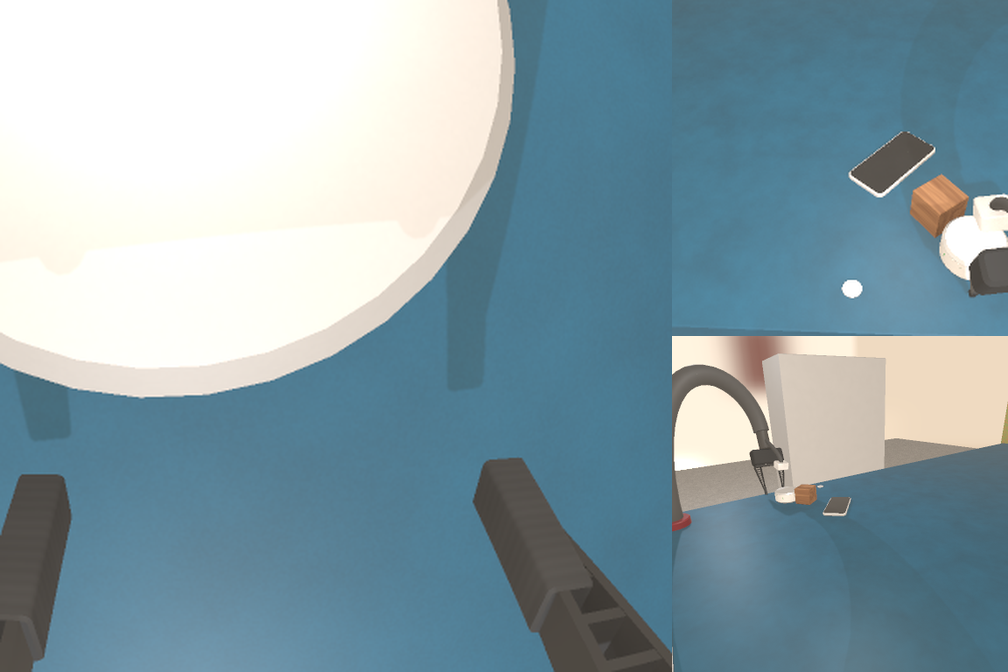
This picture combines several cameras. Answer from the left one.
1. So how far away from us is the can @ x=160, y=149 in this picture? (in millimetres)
About 64 millimetres
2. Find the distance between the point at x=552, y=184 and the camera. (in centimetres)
About 11.5 centimetres
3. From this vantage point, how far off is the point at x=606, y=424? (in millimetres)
About 125 millimetres
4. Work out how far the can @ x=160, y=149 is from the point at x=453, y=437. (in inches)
About 2.9 inches
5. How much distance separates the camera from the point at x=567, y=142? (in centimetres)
About 11.5 centimetres
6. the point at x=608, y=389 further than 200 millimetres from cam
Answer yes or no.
No
